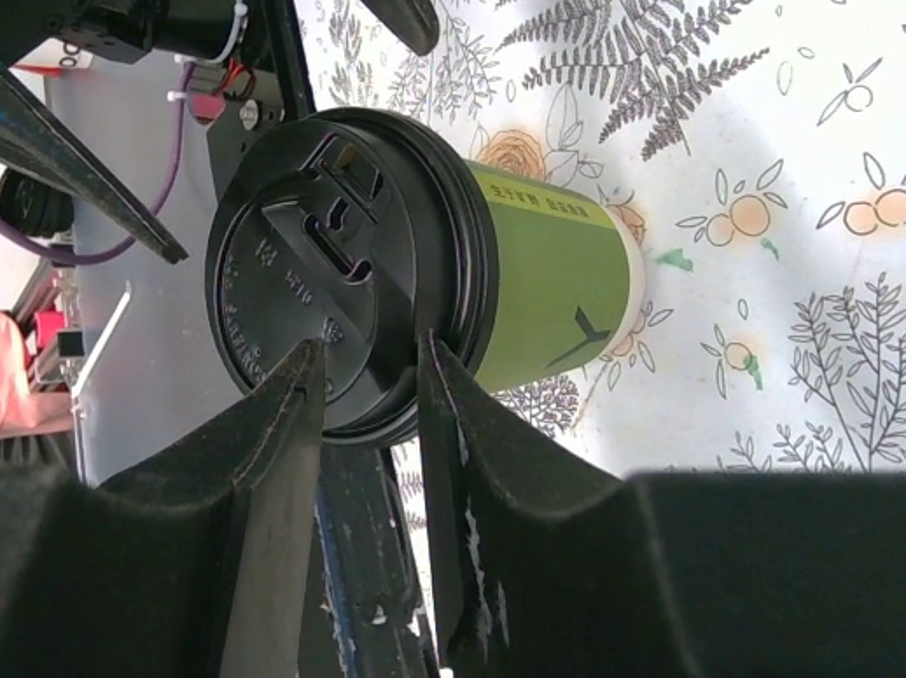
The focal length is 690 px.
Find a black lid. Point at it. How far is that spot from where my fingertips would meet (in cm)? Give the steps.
Where the fingertips would meet: at (370, 354), depth ~ 14.9 cm
Black lid: at (350, 240), depth ~ 16.2 cm
Ahead = object depth - fingertip depth = 16.2 - 14.9 = 1.3 cm
Right of the fingertips ~ -0.5 cm
Down from the fingertips ~ -2.5 cm
Distance = sqrt(ahead**2 + right**2 + down**2) = sqrt(1.3**2 + (-0.5)**2 + (-2.5)**2) = 2.9 cm
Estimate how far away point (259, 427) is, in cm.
9.5
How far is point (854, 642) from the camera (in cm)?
2.9
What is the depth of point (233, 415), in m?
0.100
